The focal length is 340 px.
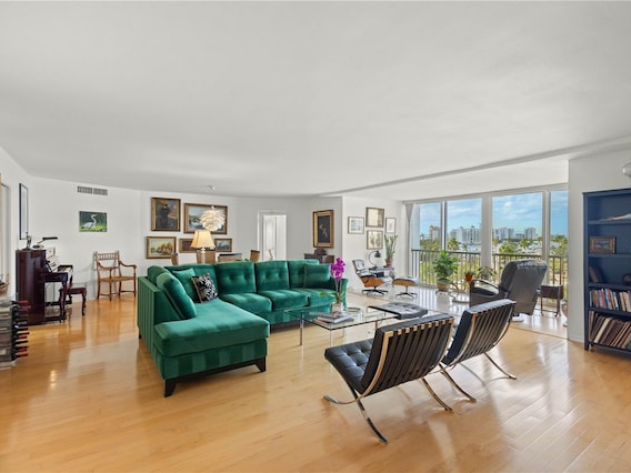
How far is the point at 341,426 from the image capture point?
239 centimetres

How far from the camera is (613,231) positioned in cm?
389

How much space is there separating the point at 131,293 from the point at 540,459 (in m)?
7.85

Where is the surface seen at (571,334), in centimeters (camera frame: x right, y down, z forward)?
(331, 127, 421)

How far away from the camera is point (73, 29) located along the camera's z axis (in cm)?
178

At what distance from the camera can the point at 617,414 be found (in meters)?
2.46

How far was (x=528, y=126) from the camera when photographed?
3.08m

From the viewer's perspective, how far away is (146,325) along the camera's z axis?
3.75 m

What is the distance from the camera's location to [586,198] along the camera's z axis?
12.7 feet

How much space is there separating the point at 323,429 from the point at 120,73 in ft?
9.03

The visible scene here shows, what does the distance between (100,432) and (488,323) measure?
3.02m

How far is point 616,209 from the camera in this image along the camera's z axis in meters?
3.85

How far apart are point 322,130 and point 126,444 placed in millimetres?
2948

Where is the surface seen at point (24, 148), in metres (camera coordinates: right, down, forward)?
(-3.49, -1.06, 4.21)

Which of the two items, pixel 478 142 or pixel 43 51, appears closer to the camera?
pixel 43 51

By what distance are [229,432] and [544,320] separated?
5168 millimetres

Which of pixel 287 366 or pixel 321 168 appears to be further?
pixel 321 168

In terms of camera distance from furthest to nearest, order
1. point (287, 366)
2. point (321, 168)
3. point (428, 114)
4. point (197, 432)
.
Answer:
point (321, 168) → point (287, 366) → point (428, 114) → point (197, 432)

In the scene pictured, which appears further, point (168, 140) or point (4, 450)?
point (168, 140)

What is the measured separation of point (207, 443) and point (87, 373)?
1890 millimetres

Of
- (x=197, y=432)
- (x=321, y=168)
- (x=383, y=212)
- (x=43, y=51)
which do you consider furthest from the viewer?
(x=383, y=212)

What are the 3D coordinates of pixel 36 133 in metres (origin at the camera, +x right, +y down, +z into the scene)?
(-2.89, -1.06, 3.62)

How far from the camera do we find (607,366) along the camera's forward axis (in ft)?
11.1
